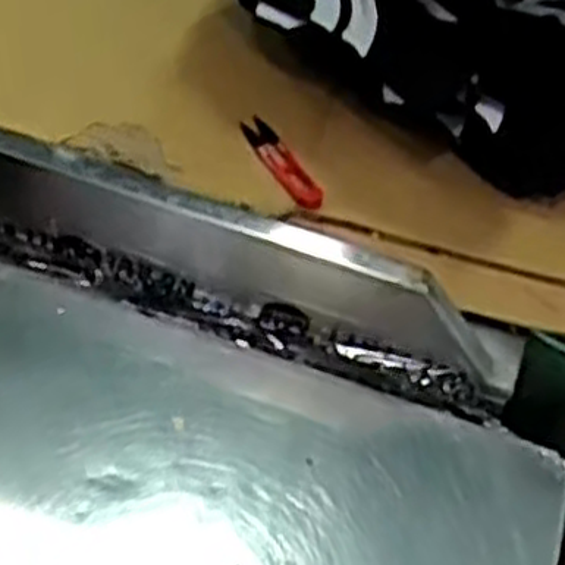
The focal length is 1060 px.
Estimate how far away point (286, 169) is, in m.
0.790
